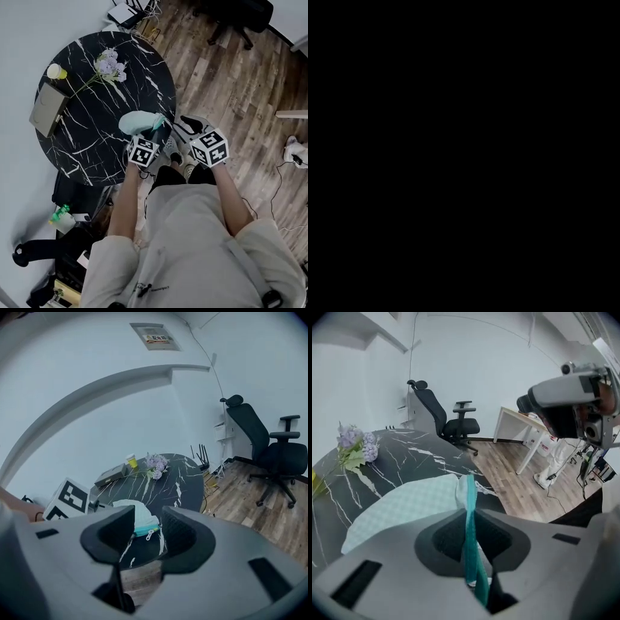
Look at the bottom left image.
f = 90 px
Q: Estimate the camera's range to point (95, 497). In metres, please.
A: 0.169 m
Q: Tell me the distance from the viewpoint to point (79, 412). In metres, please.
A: 0.585 m
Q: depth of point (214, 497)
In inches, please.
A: 34.0 in
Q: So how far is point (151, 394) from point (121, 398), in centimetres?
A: 29.2 cm
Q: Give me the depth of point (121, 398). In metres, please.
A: 0.681 m
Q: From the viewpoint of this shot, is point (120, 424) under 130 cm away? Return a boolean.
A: True
